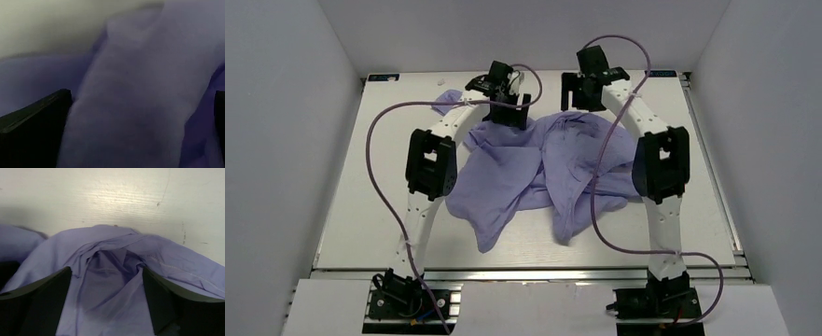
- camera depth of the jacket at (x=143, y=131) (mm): 111
